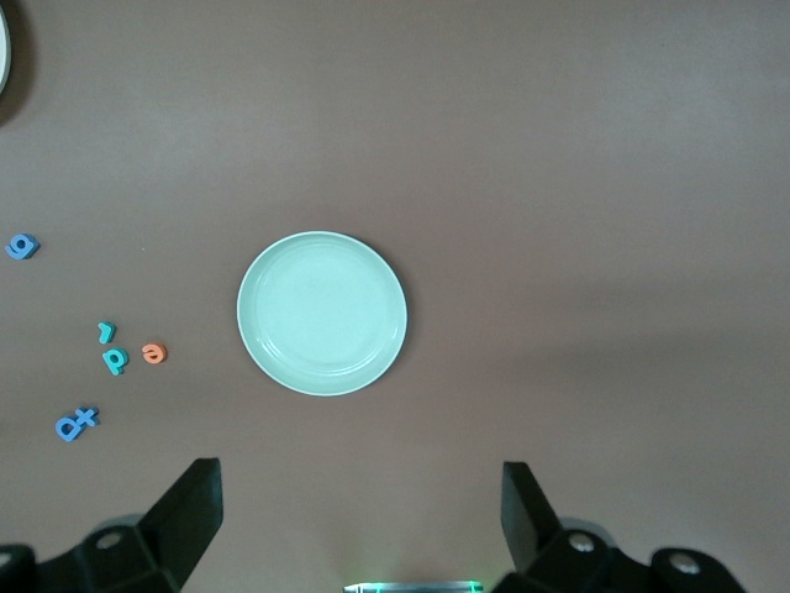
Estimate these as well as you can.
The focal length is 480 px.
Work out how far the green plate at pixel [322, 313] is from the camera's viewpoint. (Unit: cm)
Roughly 57.8 cm from the viewpoint.
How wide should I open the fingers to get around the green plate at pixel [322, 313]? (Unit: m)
I'd estimate 0.200 m.
